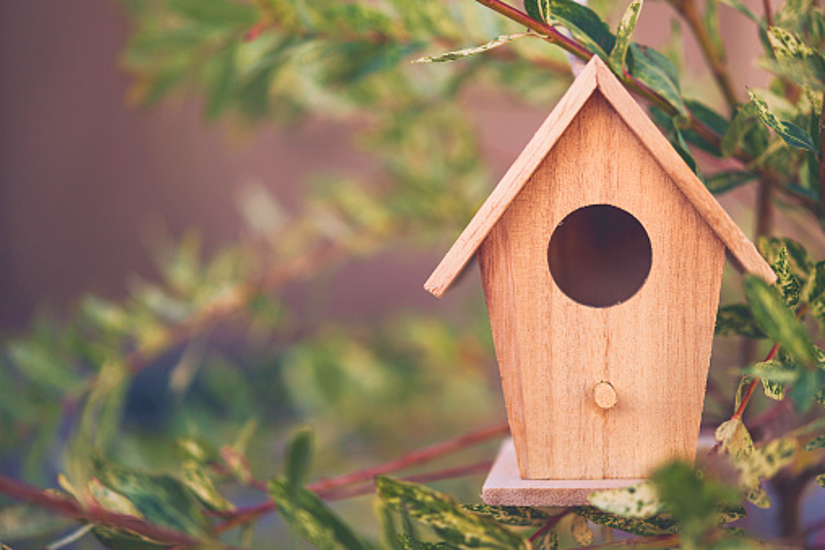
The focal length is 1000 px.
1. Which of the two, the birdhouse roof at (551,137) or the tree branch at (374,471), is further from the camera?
the tree branch
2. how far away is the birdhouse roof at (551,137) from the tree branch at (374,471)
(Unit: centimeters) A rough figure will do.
They're about 11 centimeters apart.
